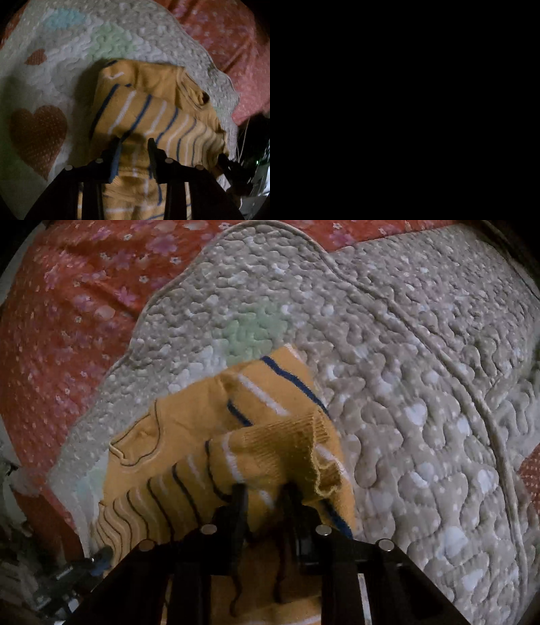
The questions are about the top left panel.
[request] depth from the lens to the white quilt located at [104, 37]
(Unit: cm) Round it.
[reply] Estimated at 15 centimetres.
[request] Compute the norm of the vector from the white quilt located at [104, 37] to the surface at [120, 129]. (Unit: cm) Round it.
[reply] Somewhere around 16 centimetres.
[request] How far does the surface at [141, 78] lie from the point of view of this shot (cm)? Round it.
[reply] About 16 centimetres.
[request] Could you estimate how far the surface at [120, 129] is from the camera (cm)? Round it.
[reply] 11 centimetres or so.
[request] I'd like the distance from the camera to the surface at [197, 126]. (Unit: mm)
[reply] About 144 millimetres from the camera.
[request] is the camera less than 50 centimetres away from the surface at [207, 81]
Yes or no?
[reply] yes
